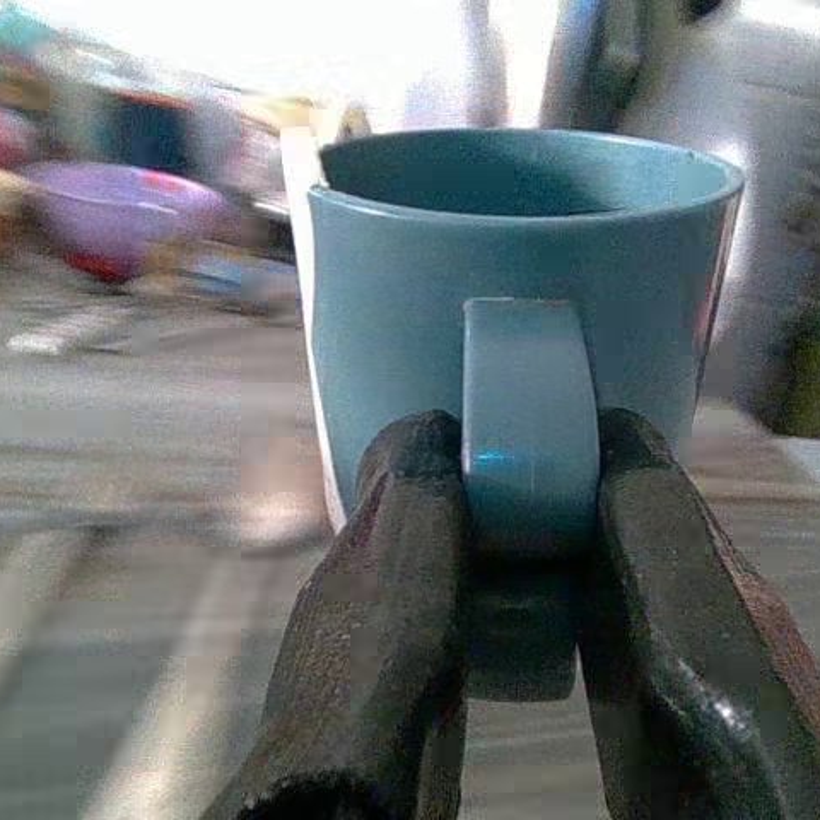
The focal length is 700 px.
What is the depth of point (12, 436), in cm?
30.4
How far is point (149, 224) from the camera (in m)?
0.53
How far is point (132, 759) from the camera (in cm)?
17.3
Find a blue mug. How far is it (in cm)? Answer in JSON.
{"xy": [518, 282], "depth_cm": 9.0}
